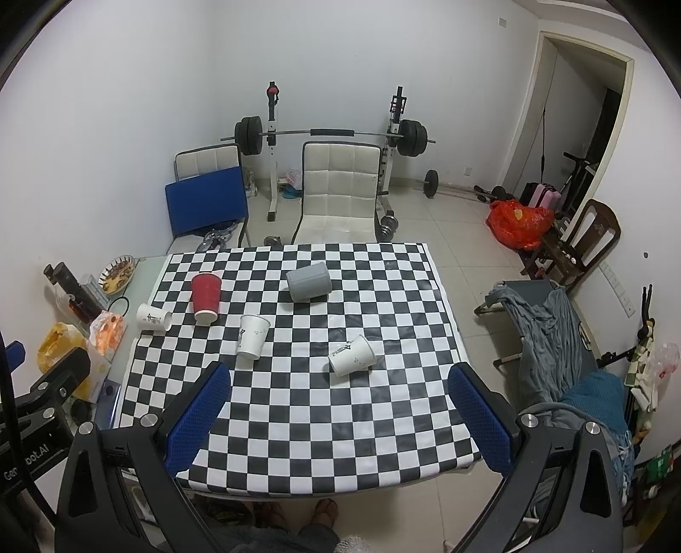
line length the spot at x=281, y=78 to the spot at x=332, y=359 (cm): 217.9
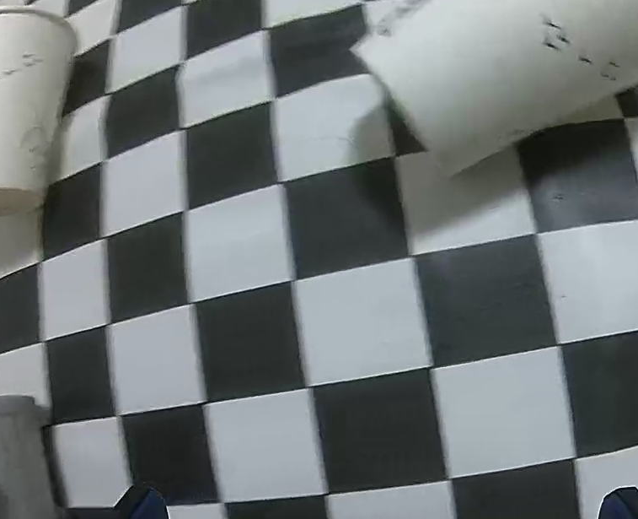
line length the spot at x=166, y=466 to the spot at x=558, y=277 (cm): 16.8
